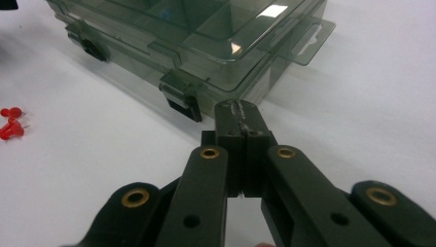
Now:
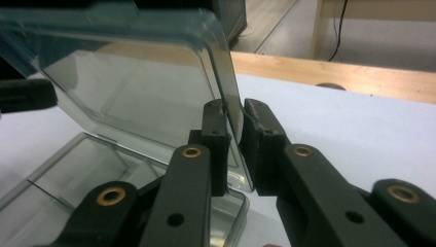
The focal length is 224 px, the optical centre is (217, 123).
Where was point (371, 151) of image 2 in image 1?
out of view
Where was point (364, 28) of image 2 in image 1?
out of view
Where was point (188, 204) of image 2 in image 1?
on the gripper
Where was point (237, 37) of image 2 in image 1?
out of view
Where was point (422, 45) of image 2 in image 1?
out of view
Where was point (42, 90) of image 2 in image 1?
out of view
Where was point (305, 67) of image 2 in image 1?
out of view
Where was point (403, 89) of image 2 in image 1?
out of view
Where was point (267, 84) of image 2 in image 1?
out of view
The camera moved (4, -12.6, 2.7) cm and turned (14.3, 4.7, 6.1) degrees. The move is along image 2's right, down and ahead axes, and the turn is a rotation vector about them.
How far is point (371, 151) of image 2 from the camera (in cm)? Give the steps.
Match in image 1: out of view, so can't triangulate
Estimated depth ≈ 22.0 cm
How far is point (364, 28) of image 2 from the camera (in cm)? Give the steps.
Match in image 1: out of view, so can't triangulate
Estimated depth ≈ 179.9 cm
